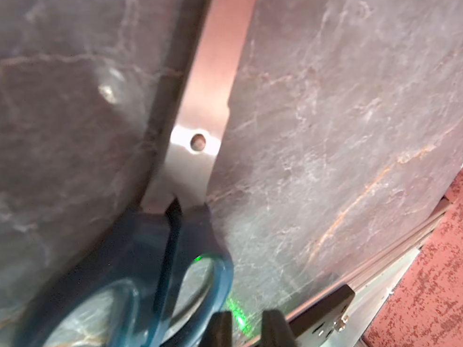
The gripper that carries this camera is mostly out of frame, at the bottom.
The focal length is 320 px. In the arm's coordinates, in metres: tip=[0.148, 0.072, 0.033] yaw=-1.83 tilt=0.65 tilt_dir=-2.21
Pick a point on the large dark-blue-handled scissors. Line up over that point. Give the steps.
Large dark-blue-handled scissors: pixel (161, 235)
Going straight down, the gripper lands at: (206, 271)
Offset right in the picture ≈ -0.013 m
Offset up in the picture ≈ 0.033 m
Picture right, in the arm's axes = (cos(yaw), sin(yaw)) = (cos(-1.83), sin(-1.83)) = (-0.256, -0.967)
Picture up, in the arm's axes = (-sin(yaw), cos(yaw)) = (0.967, -0.256)
Move = offset right · picture right + offset up · picture up = -0.013 · (-0.256, -0.967) + 0.033 · (0.967, -0.256) = (0.035, 0.004) m
Target = tip + move = (0.148, 0.072) + (0.035, 0.004) = (0.183, 0.076) m
Distance to move = √(0.035² + 0.004²) = 0.035 m
Lined up already (within 0.02 m)? 0.035 ≥ 0.02, so no
